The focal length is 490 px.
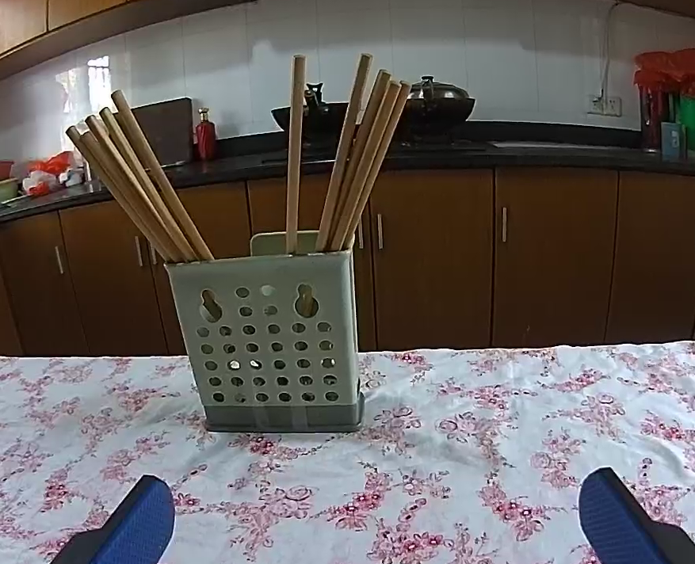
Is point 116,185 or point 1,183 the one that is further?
point 1,183

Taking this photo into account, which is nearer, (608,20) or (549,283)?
(549,283)

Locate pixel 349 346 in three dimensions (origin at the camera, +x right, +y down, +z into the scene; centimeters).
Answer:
(0.1, 4.5, 34.2)

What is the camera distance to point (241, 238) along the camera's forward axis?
5.013 ft

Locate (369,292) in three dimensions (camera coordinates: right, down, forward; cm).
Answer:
(7.0, 3.3, 154.5)

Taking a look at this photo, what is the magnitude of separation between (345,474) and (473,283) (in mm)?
1261

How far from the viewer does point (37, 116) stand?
2.035 meters

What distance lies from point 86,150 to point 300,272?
0.162 meters

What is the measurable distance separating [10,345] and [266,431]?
1888mm

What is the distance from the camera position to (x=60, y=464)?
1.082ft

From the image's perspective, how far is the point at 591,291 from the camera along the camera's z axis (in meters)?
1.466

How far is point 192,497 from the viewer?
0.295m

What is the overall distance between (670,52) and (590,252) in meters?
1.169

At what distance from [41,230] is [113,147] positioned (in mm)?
1662

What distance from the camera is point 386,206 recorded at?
145.9 centimetres

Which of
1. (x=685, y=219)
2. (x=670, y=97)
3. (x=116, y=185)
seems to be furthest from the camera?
(x=670, y=97)

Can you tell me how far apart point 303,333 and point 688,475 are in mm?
295

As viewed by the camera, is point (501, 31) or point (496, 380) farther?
point (501, 31)

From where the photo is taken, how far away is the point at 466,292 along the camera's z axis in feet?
4.966

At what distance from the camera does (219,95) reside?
1.947m

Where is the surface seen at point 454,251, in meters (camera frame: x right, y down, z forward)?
(0.326, -0.097, 1.478)

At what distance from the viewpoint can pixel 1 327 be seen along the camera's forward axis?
1634 mm

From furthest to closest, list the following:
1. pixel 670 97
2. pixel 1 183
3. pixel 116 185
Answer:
pixel 1 183 > pixel 670 97 > pixel 116 185
